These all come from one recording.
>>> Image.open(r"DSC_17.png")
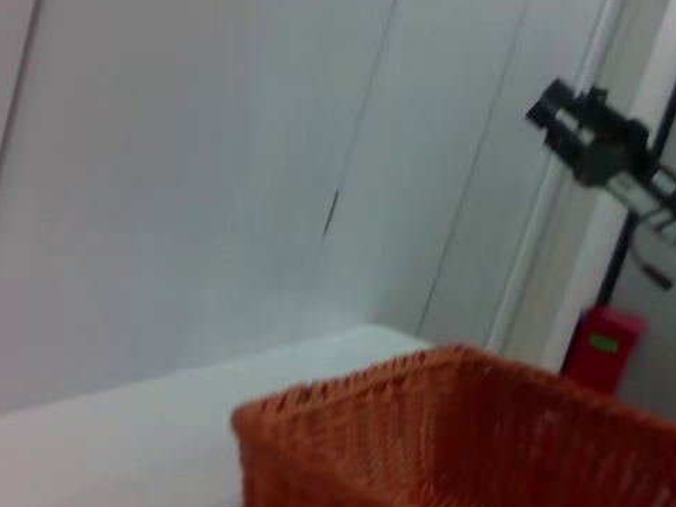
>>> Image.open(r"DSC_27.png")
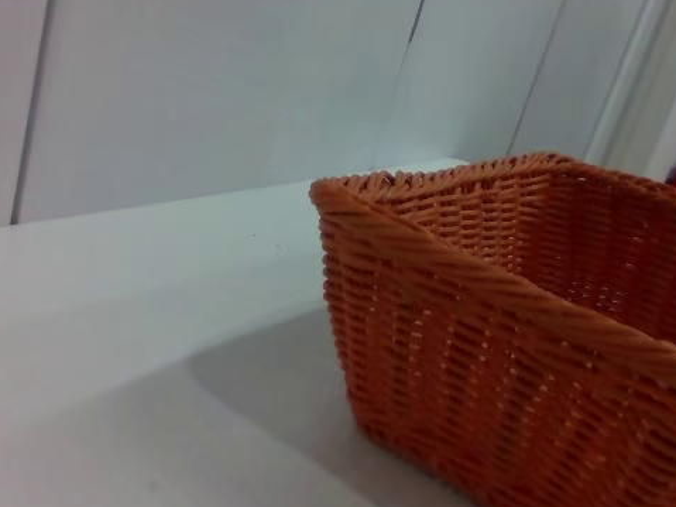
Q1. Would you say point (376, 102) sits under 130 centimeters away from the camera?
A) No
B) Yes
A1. B

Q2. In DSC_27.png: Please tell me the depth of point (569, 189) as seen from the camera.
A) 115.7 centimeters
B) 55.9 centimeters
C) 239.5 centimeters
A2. B

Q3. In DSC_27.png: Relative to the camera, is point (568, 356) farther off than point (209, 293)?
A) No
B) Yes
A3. A

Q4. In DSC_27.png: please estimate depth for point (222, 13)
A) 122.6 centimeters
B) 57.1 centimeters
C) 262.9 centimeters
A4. B

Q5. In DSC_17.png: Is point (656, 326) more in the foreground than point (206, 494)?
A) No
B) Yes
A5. A

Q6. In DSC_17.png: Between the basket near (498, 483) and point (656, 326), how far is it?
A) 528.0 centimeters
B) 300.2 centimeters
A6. B

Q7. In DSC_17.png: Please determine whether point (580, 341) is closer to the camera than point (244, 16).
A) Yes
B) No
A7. B

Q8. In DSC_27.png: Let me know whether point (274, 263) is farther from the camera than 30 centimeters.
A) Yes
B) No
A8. A

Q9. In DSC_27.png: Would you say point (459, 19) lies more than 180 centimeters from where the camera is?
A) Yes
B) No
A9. B

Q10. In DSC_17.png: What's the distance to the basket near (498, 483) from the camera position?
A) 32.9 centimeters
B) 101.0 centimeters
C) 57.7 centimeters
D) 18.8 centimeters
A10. C

